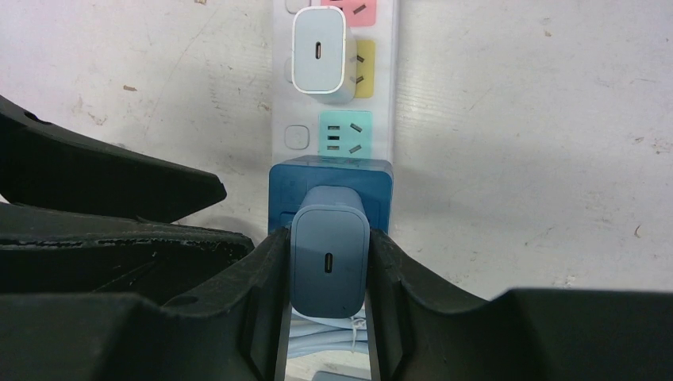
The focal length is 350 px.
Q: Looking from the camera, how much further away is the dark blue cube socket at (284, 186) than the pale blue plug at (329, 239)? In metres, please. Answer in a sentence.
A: The dark blue cube socket at (284, 186) is farther by 0.044 m.
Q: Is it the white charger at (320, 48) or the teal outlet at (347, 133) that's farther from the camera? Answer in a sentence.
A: The teal outlet sits farther back.
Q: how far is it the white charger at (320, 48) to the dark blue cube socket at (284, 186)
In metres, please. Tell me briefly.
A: roughly 0.071 m
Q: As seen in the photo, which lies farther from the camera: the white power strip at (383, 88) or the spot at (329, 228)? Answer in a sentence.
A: That would be the white power strip at (383, 88).
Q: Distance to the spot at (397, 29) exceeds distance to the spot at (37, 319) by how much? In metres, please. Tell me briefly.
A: Approximately 0.191 m.
